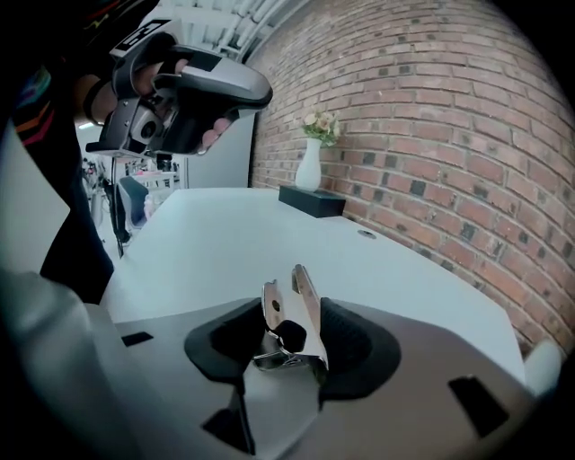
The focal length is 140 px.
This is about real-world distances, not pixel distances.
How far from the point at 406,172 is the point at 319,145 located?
1.087ft

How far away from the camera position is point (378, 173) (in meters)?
0.396

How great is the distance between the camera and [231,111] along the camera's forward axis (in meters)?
0.106

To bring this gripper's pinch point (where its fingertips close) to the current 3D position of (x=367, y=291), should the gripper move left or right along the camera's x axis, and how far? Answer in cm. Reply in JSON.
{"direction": "right", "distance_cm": 12.2}

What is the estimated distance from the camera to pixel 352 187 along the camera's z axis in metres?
0.486

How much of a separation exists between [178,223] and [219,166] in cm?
94.7

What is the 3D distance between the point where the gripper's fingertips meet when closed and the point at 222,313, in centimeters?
4.9

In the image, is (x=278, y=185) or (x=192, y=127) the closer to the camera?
(x=192, y=127)

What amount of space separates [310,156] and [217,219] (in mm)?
417

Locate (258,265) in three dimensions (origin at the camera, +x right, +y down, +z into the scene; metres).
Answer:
(-0.048, 0.053, 0.199)

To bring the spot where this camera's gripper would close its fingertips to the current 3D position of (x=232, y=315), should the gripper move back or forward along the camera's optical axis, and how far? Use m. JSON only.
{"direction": "back", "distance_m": 0.036}

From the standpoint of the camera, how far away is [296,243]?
27.6cm

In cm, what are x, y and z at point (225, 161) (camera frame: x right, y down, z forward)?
(-54.8, -58.4, 100.8)

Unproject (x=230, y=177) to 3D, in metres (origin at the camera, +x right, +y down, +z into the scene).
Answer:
(-0.525, -0.467, 1.093)

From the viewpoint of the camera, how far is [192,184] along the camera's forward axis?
95.5 centimetres

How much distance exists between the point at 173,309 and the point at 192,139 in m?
0.181

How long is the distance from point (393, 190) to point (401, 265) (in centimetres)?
25.4

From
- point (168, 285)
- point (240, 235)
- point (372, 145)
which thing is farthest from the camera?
point (372, 145)

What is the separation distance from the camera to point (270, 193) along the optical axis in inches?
30.48

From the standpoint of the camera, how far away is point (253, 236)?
27.7cm

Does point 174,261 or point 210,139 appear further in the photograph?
point 174,261

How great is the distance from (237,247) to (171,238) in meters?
0.141

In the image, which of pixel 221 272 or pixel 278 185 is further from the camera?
pixel 278 185

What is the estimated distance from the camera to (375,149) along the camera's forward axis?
0.387m

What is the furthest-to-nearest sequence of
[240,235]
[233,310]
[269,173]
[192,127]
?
[269,173]
[240,235]
[192,127]
[233,310]

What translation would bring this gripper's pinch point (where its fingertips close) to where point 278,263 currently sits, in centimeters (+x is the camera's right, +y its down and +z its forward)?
(-1.1, 0.0, 10.4)

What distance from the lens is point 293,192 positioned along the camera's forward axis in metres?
0.533
